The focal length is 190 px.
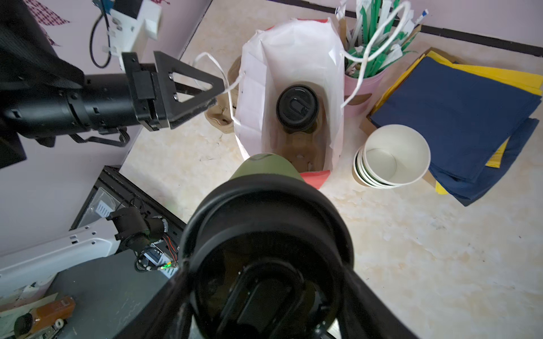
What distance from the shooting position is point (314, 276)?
0.079 meters

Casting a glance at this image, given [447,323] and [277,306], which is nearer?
[277,306]

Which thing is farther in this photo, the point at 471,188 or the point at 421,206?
the point at 421,206

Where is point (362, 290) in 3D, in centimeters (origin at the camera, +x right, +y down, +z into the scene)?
(3.7, 4.5, 7.1)

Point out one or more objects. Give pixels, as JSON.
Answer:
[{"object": "carrier", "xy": [300, 147]}]

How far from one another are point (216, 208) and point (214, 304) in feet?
0.126

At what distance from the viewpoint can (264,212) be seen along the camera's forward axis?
7.7cm

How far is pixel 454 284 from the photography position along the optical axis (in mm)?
369

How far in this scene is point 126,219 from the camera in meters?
0.423

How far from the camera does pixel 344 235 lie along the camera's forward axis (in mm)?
89

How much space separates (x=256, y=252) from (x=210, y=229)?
0.069 feet

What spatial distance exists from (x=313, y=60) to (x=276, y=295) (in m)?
0.360

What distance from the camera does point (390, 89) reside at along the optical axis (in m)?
0.440

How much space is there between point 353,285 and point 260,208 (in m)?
0.046

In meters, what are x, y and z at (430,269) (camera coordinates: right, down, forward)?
(0.337, 0.206, 0.384)

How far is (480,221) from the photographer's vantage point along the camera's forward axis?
0.379 meters

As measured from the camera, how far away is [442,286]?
37.4 centimetres

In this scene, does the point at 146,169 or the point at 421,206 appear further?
the point at 146,169
